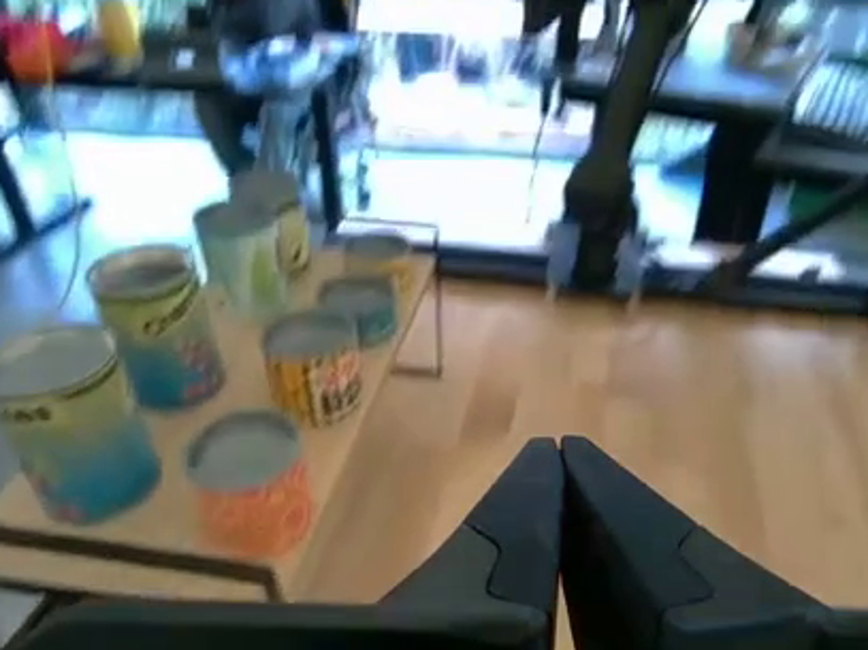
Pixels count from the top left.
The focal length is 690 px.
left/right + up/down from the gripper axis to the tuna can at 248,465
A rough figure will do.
138 millimeters to the left; 129 millimeters down
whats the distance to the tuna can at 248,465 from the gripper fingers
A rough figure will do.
293 millimeters
